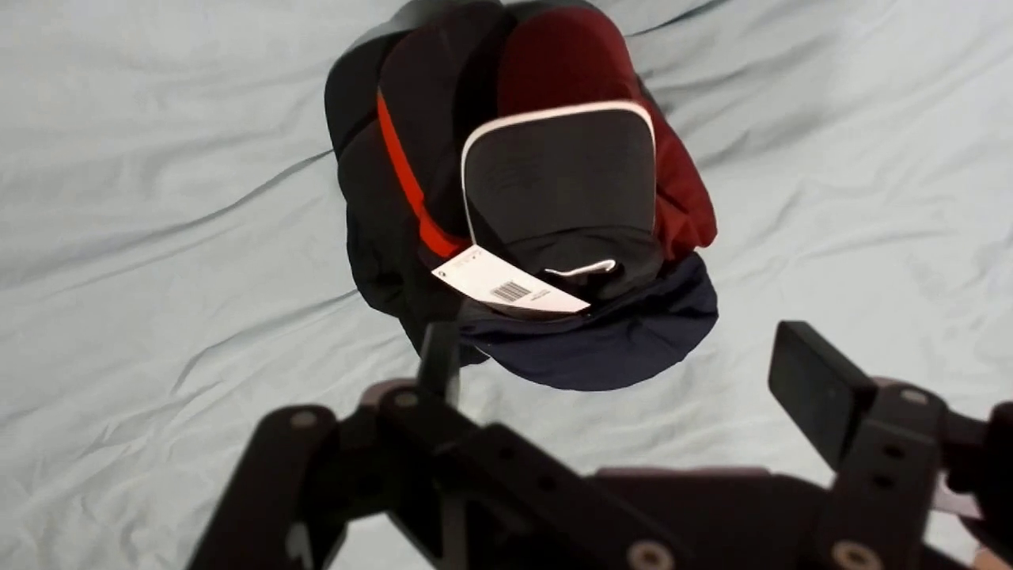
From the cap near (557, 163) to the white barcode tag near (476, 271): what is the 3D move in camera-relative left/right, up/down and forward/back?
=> Left by 5.1 centimetres, down by 6.5 centimetres, forward by 2.9 centimetres
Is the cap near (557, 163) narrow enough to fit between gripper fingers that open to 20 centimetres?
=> Yes
